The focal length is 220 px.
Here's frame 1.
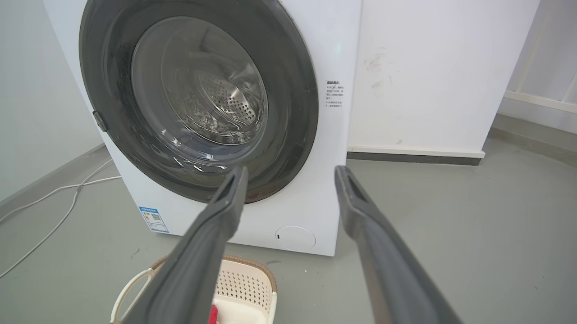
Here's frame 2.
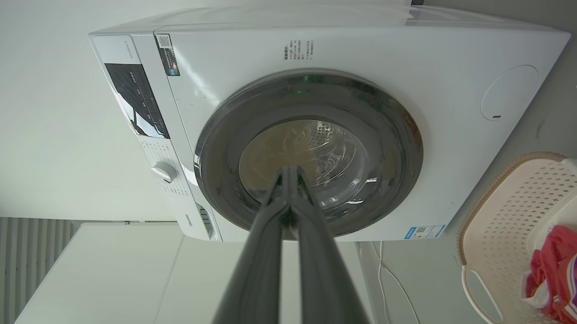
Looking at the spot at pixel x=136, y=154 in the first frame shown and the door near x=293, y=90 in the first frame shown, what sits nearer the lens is the door near x=293, y=90 in the first frame shown.
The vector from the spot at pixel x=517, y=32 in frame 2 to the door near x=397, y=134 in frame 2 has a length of 248 mm.
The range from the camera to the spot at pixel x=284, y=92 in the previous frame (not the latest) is 380 mm.
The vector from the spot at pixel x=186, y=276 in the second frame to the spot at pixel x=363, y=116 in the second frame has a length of 1268 mm.
